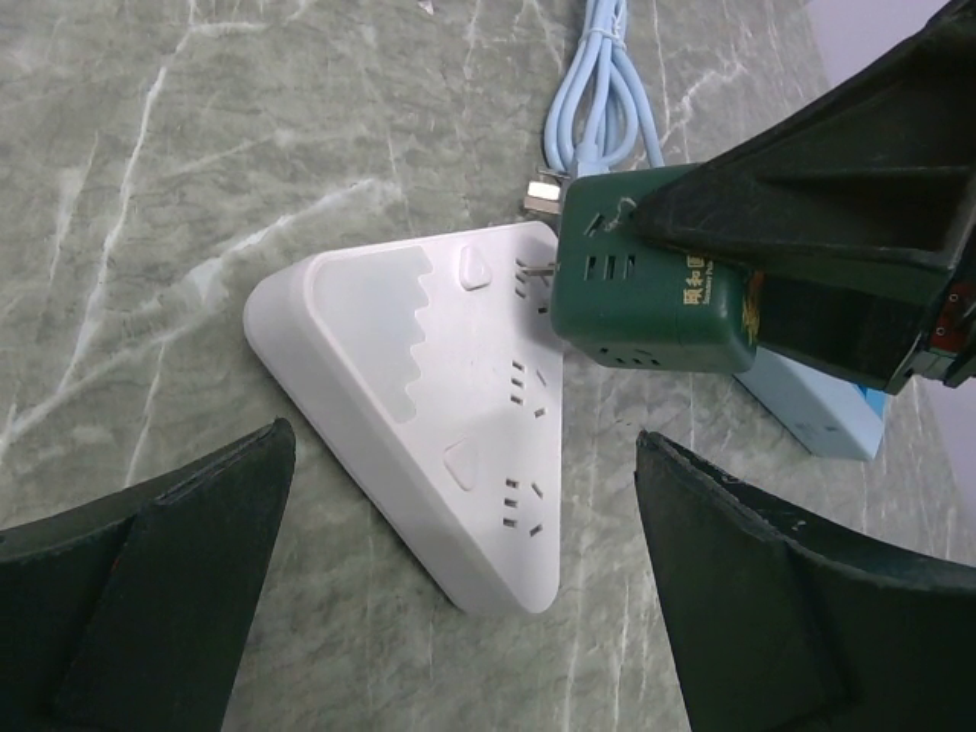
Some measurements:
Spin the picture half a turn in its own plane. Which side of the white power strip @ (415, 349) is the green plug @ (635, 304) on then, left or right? Left
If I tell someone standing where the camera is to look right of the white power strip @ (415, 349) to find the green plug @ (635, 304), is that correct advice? Yes
